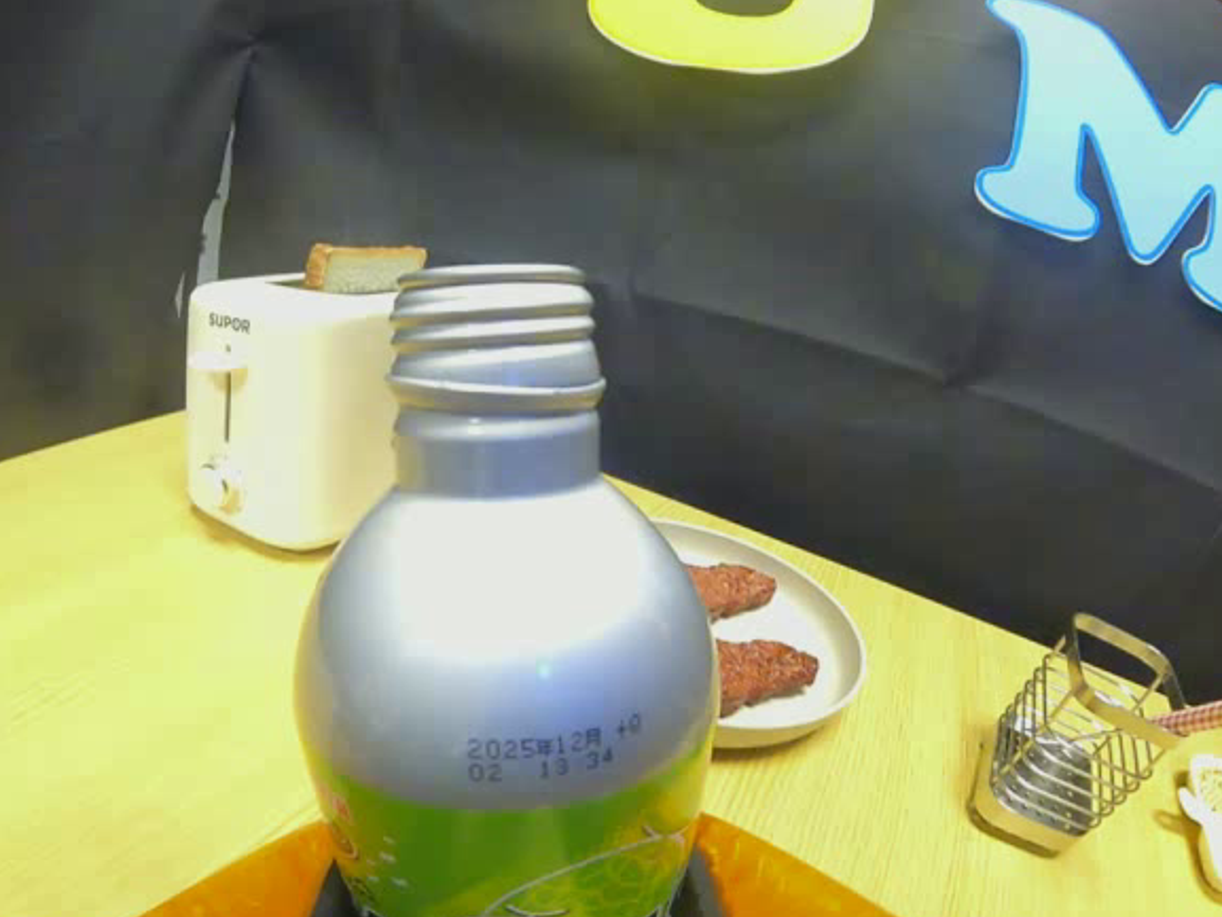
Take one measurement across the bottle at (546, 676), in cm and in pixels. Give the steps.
Real span ≈ 5.9 cm
Edge pixels: (300, 635), (718, 705)
Apparent span = √((718 - 300)² + (705 - 635)²) = 424 px
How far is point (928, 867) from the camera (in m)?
0.242
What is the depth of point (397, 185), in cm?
68.7
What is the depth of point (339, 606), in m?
0.088
